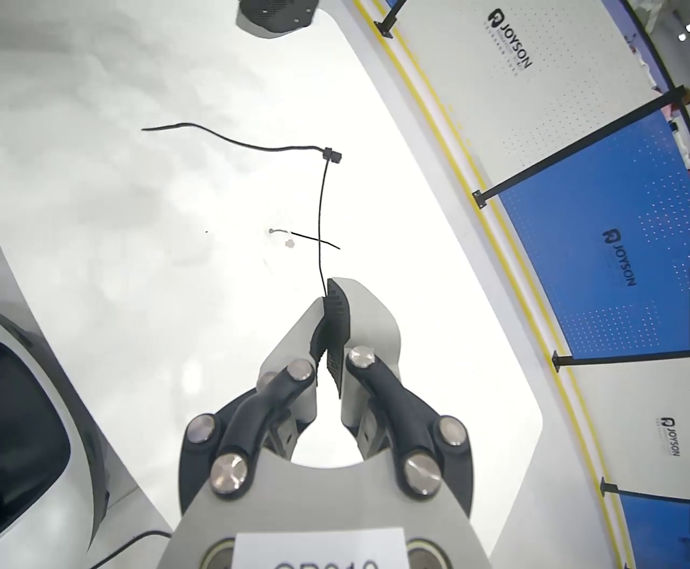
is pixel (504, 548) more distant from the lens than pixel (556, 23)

yes

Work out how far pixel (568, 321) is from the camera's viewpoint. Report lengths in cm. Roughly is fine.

The distance between the lens and pixel (568, 321) is 173cm.

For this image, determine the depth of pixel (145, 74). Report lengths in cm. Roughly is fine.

Along the camera's viewing axis, pixel (145, 74) is 27cm out.

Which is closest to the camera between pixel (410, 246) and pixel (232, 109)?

Comparing pixel (410, 246) with pixel (232, 109), the nearer to the camera is pixel (232, 109).

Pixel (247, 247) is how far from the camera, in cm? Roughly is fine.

Measured from the camera, pixel (247, 247) is 29cm away.

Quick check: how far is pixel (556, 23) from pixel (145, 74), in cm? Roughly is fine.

The real-world distance between pixel (556, 23) and pixel (145, 74) is approximately 175cm.

